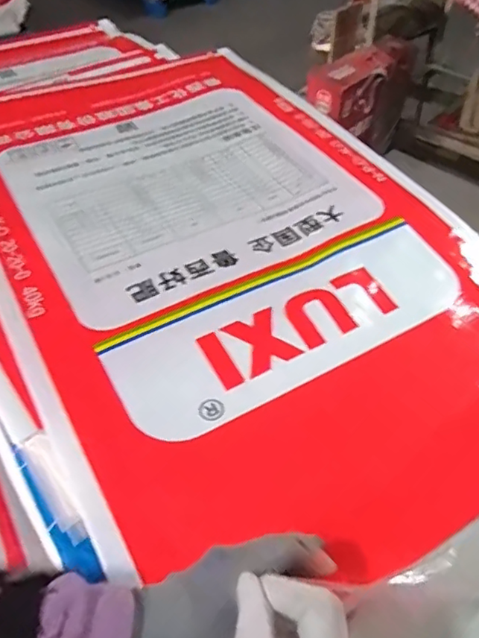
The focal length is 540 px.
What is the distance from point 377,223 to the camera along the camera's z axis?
684 millimetres

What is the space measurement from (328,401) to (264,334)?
0.10 m

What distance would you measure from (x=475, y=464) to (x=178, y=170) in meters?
0.55

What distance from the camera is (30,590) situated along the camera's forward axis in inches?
12.86

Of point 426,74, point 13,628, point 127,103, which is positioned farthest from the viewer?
point 426,74

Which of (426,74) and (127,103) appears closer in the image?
(127,103)

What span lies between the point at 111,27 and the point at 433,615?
46.28 inches

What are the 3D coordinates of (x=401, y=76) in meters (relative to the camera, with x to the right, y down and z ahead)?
(0.473, -0.705, 1.544)

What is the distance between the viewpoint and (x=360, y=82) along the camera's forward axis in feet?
4.65

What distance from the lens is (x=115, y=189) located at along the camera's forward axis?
2.474 feet

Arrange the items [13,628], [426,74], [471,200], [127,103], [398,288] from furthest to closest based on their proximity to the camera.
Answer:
[426,74] → [471,200] → [127,103] → [398,288] → [13,628]

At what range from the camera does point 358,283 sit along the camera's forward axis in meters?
0.62

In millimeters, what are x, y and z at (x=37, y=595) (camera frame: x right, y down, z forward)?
(-118, 162, 324)

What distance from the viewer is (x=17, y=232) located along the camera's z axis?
69.4cm

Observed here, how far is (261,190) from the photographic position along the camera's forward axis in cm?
73.9

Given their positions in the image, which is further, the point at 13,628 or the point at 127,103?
the point at 127,103

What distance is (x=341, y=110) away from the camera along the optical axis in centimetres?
144.4

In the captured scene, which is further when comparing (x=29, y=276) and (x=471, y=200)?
(x=471, y=200)

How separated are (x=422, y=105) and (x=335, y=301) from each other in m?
1.75

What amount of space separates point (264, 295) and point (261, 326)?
4.3 centimetres

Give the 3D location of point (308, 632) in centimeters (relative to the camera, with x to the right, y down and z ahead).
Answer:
(3.9, 17.5, 29.8)

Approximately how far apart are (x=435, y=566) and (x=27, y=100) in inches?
35.39

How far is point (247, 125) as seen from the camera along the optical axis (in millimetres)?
855
